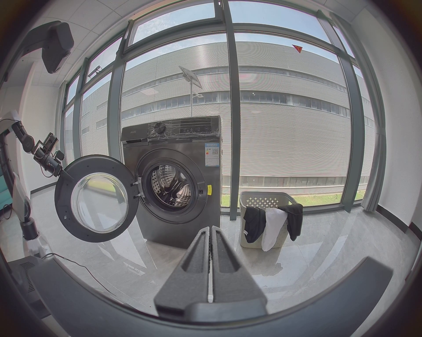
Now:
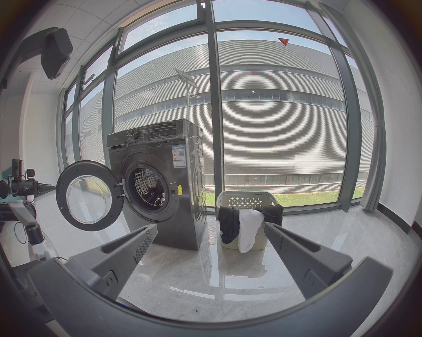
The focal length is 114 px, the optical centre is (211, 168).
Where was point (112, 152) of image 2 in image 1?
[127, 147]
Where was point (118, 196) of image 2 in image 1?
[134, 196]
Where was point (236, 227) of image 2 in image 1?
[261, 226]
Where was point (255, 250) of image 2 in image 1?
[274, 249]
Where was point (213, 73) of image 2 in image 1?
[233, 73]
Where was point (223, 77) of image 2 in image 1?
[242, 78]
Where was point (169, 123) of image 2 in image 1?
[202, 118]
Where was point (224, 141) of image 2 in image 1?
[241, 141]
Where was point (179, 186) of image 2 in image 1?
[209, 186]
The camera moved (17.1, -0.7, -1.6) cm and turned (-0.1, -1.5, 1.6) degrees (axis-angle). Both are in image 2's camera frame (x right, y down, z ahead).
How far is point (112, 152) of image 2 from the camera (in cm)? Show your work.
In image 1: (127, 147)
Lens distortion: too large to triangulate
Depth by eye ≈ 60.1 cm
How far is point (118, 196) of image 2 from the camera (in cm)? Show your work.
In image 1: (134, 196)
Lens distortion: too large to triangulate
Depth by eye ≈ 60.4 cm
